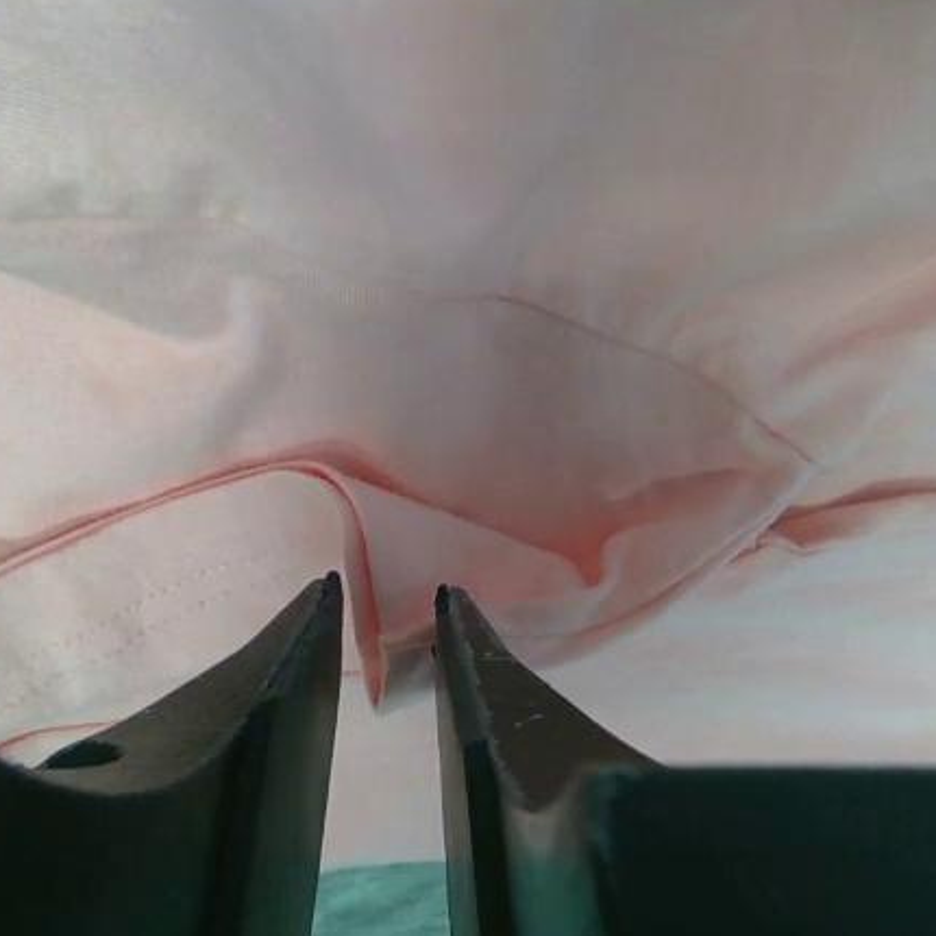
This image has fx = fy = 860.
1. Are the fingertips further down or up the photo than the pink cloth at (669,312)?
Down.
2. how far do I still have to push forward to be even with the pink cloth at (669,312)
5.7 cm.
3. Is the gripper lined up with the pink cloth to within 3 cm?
No.
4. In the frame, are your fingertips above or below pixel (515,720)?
Above.
